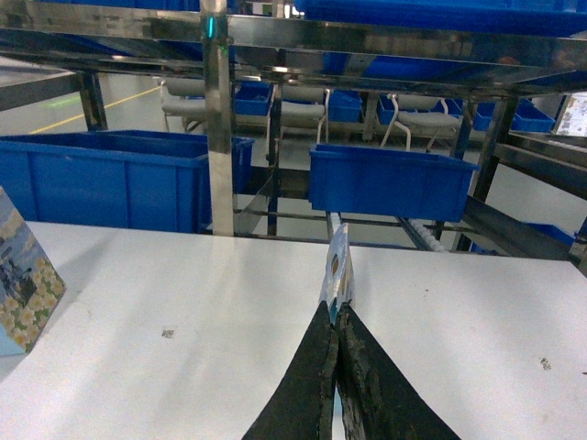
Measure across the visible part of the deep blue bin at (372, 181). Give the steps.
Actual span ≈ 44.9 cm
Edges: (310, 176), (467, 189)
Apparent span = √((467 - 310)² + (189 - 176)²) = 158 px
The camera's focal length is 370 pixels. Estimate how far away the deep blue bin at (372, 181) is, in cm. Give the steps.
Distance = focal length × actual span / apparent span = 370 × 44.9 / 158 = 105.1 cm
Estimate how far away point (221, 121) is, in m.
0.57
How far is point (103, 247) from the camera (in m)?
0.61
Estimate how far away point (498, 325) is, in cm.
50.2
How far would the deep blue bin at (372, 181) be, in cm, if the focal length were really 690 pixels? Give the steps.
Distance = focal length × actual span / apparent span = 690 × 44.9 / 158 = 196.1 cm
